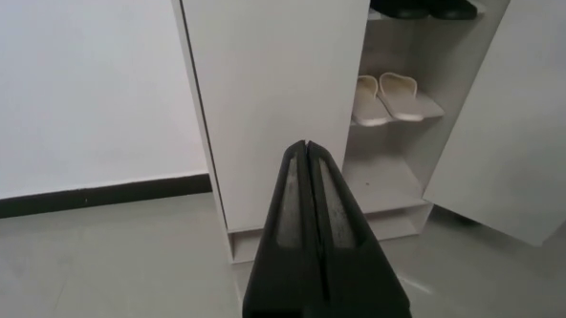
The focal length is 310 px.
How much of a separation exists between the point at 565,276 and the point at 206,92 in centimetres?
99.9

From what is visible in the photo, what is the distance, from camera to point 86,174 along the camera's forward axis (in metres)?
0.844

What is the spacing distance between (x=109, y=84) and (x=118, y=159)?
21.6 cm

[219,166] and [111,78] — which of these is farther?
[111,78]

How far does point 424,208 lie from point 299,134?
460 millimetres

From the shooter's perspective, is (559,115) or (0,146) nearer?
(559,115)

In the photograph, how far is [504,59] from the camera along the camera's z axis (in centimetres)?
51.8

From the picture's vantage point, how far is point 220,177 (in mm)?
558

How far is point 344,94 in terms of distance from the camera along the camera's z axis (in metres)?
0.511

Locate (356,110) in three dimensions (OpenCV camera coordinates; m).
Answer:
(0.150, -0.100, 0.649)

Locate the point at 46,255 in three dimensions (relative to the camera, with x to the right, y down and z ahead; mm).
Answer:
(-617, 252, 803)

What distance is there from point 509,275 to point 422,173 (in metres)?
0.354

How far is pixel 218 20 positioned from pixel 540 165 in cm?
61.3

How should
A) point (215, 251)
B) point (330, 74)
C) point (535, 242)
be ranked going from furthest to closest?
point (215, 251), point (535, 242), point (330, 74)

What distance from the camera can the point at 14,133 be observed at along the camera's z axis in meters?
0.738

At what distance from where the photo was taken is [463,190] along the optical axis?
689 mm

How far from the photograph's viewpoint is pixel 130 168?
860 millimetres

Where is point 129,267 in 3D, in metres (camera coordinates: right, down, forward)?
(-0.388, 0.276, 0.782)

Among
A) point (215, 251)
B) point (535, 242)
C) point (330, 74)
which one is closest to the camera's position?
point (330, 74)

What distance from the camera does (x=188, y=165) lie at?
891mm

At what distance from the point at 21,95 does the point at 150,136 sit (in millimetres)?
277

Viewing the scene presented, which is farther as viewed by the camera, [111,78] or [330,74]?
[111,78]

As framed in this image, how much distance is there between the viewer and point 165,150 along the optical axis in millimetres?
844
